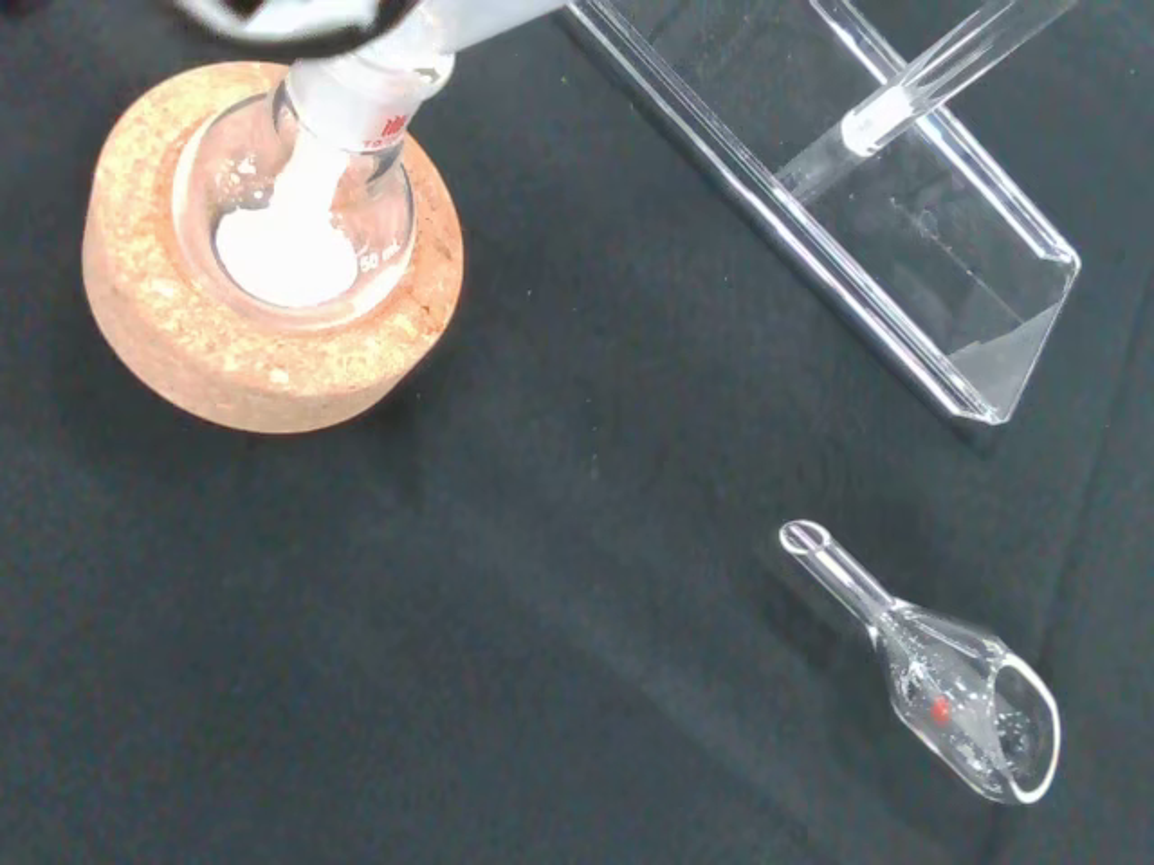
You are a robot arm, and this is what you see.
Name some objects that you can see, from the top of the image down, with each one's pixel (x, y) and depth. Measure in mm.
glass round-bottom flask: [289, 227]; 223 mm
white powder: [287, 253]; 227 mm
cork ring stand: [224, 366]; 223 mm
glass weighing funnel: [963, 692]; 303 mm

